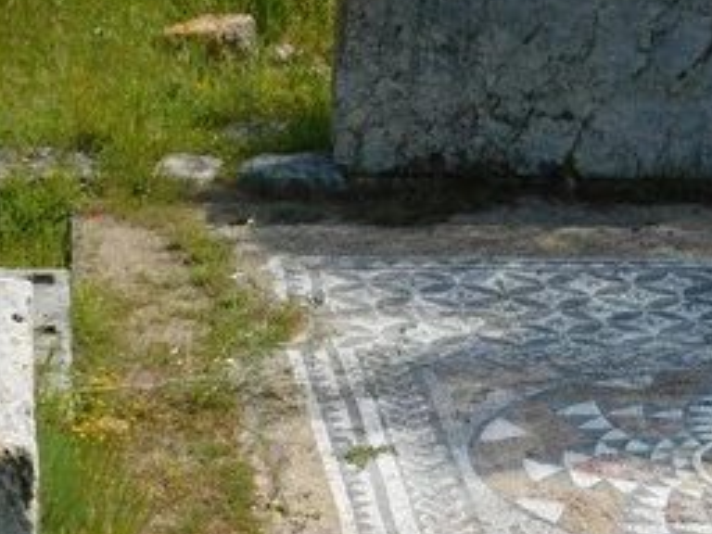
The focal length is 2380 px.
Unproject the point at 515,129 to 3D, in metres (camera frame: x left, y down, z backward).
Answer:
(-0.54, -0.46, -8.01)

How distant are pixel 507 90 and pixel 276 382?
200cm

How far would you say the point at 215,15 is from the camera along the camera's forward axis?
9655 millimetres

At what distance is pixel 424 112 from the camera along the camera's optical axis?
7.98 metres

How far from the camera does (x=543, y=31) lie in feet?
26.1

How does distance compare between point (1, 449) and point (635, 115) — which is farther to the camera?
point (635, 115)

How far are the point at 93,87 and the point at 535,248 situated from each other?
6.64 ft

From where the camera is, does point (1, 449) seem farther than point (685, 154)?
No

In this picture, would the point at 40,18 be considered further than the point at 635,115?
Yes

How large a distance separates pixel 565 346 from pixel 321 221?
53.2 inches

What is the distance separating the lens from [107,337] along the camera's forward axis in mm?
6627

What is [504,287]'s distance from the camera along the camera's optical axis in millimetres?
7076

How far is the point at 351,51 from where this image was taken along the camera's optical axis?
7.94 metres

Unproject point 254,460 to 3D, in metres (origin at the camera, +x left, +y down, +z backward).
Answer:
(0.25, 0.47, -5.85)

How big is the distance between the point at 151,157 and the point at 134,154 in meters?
0.06

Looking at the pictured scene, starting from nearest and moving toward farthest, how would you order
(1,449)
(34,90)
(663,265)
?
(1,449) < (663,265) < (34,90)

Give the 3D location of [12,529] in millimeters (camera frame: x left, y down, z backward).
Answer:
(545, 419, -3830)

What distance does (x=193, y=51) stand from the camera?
30.1 feet

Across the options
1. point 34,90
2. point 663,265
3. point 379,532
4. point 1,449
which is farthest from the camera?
point 34,90

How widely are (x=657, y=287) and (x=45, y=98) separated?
263 centimetres

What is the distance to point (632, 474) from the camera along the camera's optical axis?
5.78m

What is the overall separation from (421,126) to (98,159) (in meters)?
1.09

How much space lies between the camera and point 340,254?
7383 millimetres
